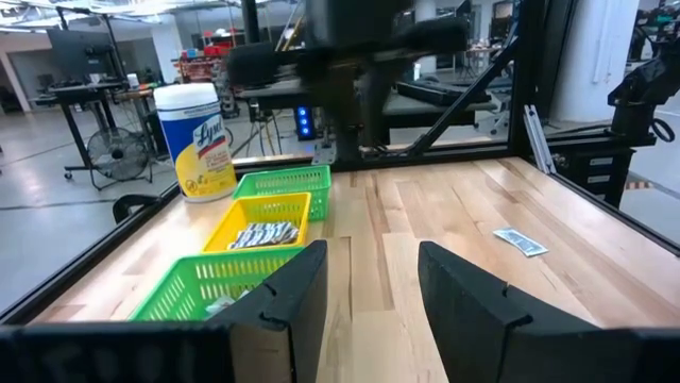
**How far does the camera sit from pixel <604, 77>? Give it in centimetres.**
About 332.6 centimetres.

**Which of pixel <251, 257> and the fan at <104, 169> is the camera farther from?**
The more distant is the fan at <104, 169>.

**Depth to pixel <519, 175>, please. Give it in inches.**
Roughly 27.4 inches from the viewpoint.

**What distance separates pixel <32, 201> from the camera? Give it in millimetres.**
Roughly 3171 millimetres.

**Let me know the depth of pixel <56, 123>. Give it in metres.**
Looks like 4.842 metres.

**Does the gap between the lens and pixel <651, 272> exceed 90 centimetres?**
no

